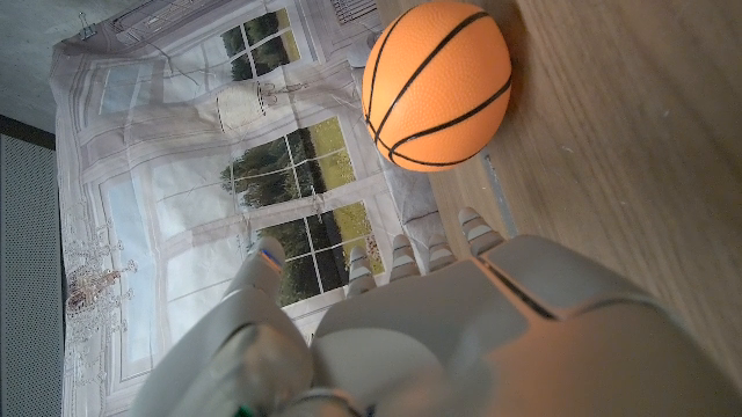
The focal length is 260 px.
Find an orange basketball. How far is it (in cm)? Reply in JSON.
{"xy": [436, 74], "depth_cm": 15.8}
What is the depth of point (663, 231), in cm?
12.0
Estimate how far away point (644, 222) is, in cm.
12.8
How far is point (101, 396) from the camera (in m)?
0.505
